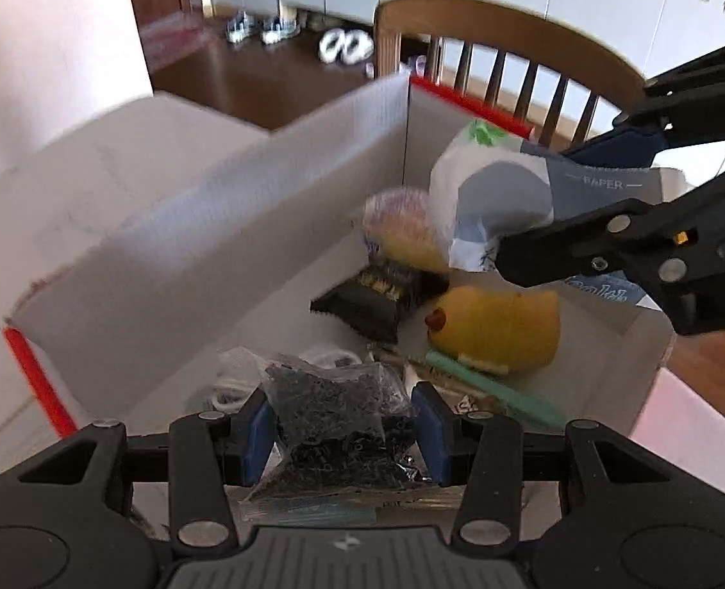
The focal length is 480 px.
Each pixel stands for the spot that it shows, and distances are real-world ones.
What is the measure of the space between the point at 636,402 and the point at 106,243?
0.743 feet

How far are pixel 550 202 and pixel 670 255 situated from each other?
0.049 metres

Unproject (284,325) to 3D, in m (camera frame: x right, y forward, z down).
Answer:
(-0.047, 0.288, 0.019)

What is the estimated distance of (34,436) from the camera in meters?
0.236

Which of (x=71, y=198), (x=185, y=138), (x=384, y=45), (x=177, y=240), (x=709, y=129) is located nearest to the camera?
(x=709, y=129)

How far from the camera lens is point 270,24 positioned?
2.152 meters

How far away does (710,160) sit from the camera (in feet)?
4.392

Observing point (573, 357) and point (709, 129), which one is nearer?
point (709, 129)

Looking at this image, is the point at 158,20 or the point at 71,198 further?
the point at 158,20

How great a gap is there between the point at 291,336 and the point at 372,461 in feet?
0.509

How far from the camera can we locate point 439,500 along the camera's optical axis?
20.8cm

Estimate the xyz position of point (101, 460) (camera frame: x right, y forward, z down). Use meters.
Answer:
(-0.049, 0.077, 0.032)

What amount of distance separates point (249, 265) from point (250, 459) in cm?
17.6

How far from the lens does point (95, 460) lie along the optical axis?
77mm

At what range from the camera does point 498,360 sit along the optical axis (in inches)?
9.51

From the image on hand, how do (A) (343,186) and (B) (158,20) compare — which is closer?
(A) (343,186)

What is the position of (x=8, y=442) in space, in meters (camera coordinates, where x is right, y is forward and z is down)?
(-0.219, 0.230, 0.095)

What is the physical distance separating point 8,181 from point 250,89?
1.717 metres

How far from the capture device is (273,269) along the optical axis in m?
0.288

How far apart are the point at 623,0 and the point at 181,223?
1.636 m

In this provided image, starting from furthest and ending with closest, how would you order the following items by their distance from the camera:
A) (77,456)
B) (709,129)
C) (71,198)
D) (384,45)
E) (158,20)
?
(158,20), (384,45), (71,198), (709,129), (77,456)

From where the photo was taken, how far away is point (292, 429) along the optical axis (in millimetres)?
136

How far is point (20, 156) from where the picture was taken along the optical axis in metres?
0.900
